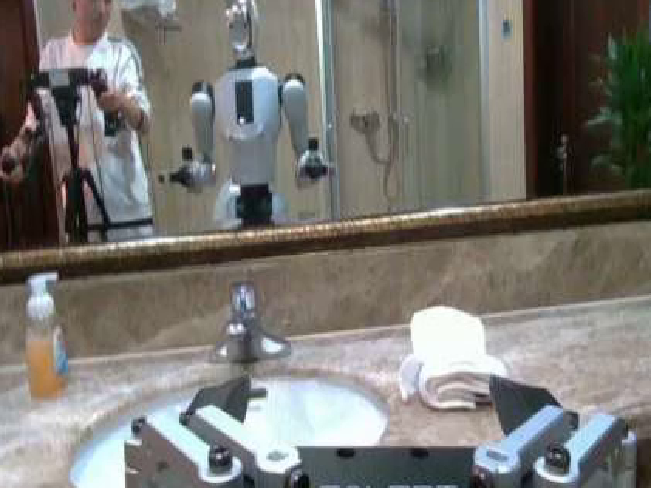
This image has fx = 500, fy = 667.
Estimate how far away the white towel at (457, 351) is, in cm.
78.4
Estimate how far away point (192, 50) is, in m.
3.400
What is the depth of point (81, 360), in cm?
102.1
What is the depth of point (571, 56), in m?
2.055
